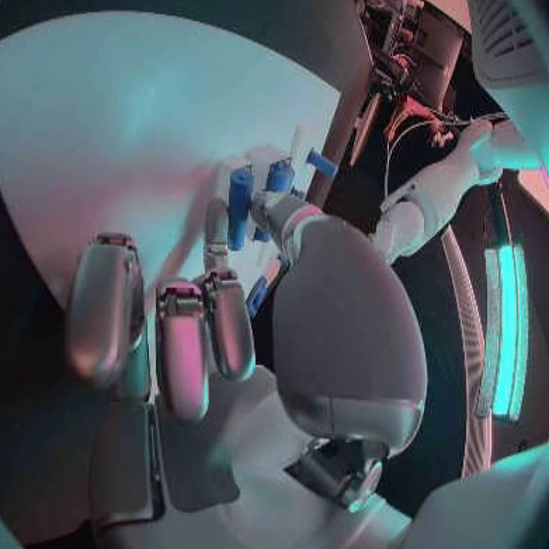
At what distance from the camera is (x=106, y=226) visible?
0.063 m

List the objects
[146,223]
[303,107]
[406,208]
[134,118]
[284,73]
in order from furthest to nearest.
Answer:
[406,208], [303,107], [284,73], [146,223], [134,118]

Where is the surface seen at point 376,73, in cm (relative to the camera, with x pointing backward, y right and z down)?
(-44.7, 36.8, -52.8)

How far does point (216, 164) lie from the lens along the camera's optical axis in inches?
4.39

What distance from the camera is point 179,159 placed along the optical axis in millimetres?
84

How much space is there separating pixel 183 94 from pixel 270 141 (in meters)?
0.098

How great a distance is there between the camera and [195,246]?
134mm

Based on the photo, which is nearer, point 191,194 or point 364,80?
point 191,194

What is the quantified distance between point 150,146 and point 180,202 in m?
0.037

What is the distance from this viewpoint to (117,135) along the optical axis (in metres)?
0.049

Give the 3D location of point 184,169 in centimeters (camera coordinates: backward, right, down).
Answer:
(-9.1, -4.9, -4.7)

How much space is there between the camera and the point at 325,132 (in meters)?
0.274

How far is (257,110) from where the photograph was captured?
0.381ft

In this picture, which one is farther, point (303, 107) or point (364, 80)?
point (364, 80)

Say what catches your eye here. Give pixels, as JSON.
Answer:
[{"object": "cylinder", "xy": [240, 209]}]

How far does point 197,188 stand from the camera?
0.107m

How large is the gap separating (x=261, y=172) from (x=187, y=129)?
0.065m

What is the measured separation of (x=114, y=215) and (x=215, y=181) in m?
0.070
